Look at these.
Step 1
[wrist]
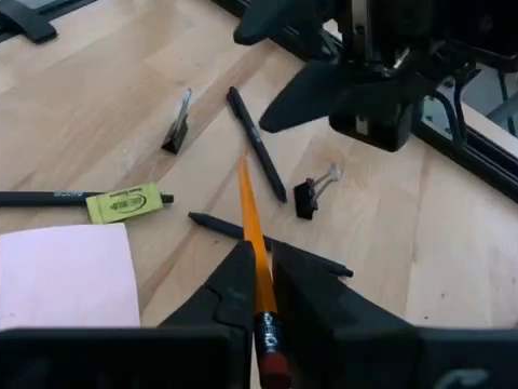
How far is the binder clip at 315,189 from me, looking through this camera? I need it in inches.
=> 12.5 inches
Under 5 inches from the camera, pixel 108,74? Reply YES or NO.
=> NO
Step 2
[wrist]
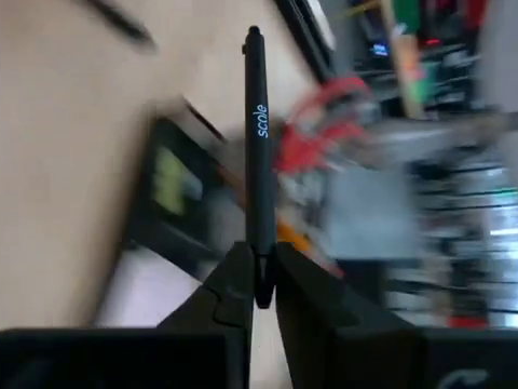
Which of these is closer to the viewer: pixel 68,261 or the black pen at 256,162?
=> The black pen at 256,162
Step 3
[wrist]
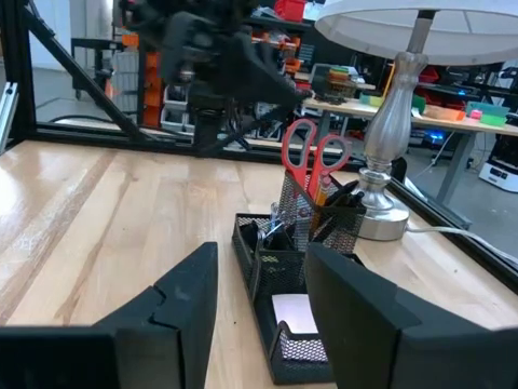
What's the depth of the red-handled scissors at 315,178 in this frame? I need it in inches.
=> 15.9 inches
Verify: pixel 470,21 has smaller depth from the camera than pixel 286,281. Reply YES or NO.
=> NO
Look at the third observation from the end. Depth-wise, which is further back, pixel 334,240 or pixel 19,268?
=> Pixel 334,240
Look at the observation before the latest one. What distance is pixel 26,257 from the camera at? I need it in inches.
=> 7.3 inches
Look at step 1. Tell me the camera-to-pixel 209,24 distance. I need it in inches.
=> 16.9 inches
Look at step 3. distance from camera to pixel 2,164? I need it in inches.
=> 20.7 inches
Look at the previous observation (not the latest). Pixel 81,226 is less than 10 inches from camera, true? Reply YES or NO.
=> YES
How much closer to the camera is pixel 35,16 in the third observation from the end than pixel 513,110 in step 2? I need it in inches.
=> 3.3 inches
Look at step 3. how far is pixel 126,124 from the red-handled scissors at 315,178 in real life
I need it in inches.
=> 17.1 inches
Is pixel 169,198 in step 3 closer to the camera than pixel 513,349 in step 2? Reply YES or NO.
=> NO
